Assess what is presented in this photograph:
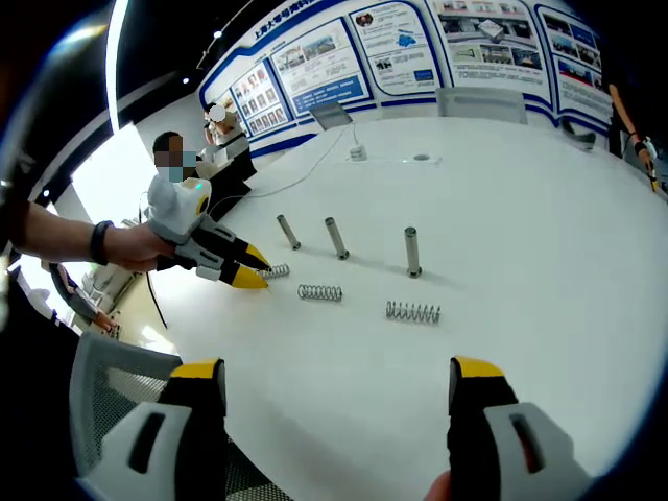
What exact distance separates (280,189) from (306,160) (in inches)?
8.96

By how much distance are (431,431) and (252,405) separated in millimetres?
164

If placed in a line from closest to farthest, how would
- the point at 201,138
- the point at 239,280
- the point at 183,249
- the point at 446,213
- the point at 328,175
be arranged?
the point at 183,249 → the point at 239,280 → the point at 446,213 → the point at 328,175 → the point at 201,138

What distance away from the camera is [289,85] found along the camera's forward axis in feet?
6.86

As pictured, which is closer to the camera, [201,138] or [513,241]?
[513,241]

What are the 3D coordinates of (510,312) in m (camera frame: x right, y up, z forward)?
(0.162, -0.051, 0.155)

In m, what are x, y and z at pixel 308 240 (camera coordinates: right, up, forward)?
(-0.046, 0.028, 0.338)

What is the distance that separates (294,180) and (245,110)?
3357mm

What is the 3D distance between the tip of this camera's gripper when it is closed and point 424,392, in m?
0.08

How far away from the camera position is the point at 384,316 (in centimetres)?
20.4

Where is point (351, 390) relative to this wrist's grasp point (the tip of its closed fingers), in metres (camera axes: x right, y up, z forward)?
(0.007, -0.049, 0.035)

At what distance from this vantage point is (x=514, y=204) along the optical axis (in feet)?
0.82

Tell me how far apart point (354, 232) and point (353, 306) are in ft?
0.42

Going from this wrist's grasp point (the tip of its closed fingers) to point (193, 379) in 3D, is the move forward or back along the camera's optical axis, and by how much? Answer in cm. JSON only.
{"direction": "back", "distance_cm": 5.1}

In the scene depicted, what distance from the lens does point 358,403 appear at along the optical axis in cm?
15.0

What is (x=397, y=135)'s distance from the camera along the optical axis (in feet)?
2.14

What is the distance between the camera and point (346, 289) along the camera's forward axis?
0.24m

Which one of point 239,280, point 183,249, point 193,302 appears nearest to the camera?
point 183,249

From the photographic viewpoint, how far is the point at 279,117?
2.58 meters

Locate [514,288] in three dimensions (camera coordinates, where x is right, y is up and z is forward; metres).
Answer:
(0.178, -0.030, 0.169)

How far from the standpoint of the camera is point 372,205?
0.36m

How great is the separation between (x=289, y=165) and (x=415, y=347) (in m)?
0.74

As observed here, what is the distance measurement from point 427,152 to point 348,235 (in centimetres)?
34.0

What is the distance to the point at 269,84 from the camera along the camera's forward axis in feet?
7.15

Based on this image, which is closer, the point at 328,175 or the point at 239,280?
the point at 239,280

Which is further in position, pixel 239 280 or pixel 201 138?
pixel 201 138

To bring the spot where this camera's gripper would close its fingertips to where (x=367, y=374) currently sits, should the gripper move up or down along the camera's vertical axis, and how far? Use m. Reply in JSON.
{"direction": "down", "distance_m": 0.036}
